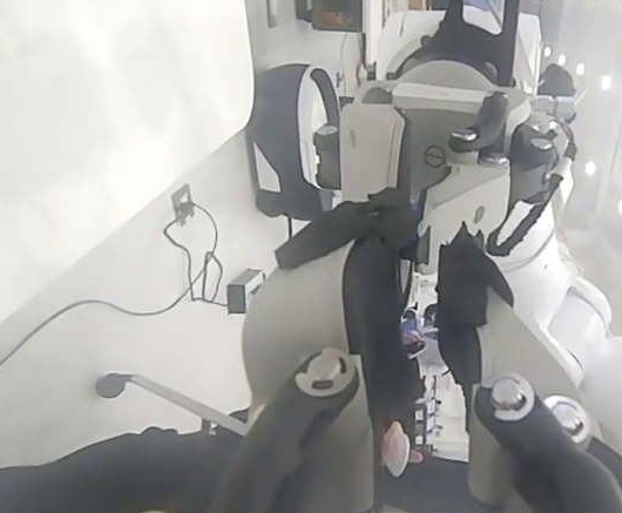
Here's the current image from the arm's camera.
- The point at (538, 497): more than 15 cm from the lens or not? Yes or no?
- no
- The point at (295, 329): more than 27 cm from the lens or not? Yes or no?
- no
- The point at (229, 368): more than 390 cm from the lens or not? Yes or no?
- no
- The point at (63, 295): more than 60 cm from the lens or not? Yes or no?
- yes
